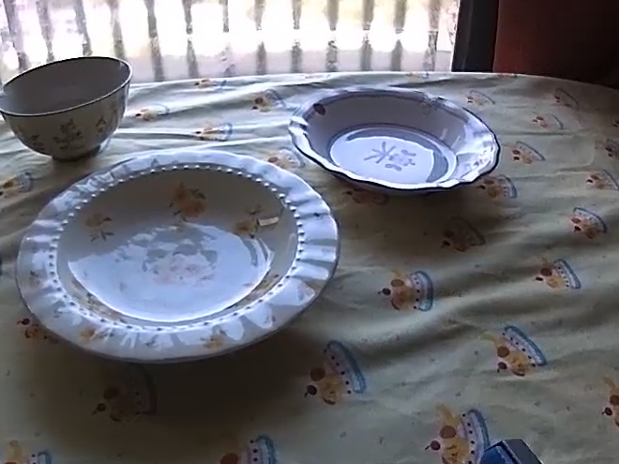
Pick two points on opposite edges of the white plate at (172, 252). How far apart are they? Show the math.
Real size ≈ 20.0 cm
Edges: (18, 260), (337, 249)
Size in the image = √((337 - 18)² + (260 - 249)²) = 319 px
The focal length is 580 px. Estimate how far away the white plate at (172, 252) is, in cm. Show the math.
Distance from the camera = focal length × real size / size in the image = 580 × 20.0 / 319 = 36.4 cm
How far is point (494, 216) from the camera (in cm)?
41.6
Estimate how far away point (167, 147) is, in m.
0.507
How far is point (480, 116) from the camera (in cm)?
53.8
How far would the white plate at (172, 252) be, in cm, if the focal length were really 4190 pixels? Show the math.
Distance from the camera = focal length × real size / size in the image = 4190 × 20.0 / 319 = 262.7 cm
